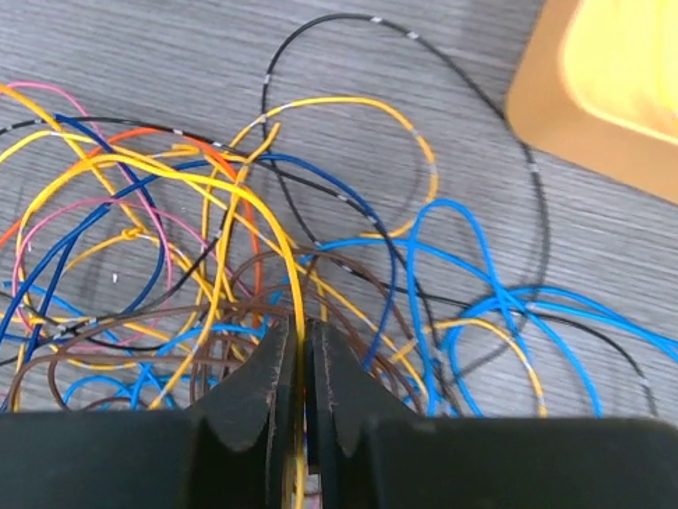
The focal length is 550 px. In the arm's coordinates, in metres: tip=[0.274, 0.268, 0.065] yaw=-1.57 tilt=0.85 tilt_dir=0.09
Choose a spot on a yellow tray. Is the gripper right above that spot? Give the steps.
Yellow tray: at (567, 106)
Spot straight below the gripper: (306, 338)
Offset right in the picture ≈ 0.065 m
Offset up in the picture ≈ 0.060 m
Picture right, in the arm's axes = (cos(yaw), sin(yaw)) = (cos(-1.57), sin(-1.57)) = (0.001, -1.000)
Picture up, in the arm's axes = (-sin(yaw), cos(yaw)) = (1.000, 0.001)
Move = offset right × picture right + offset up × picture up = 0.065 × (0.001, -1.000) + 0.060 × (1.000, 0.001) = (0.060, -0.065) m
New position = tip + move = (0.274, 0.268) + (0.060, -0.065) = (0.334, 0.203) m
Length of the move = √(0.060² + (-0.065)²) = 0.088 m
Lined up (within 0.02 m)? 0.088 ≥ 0.02, so no
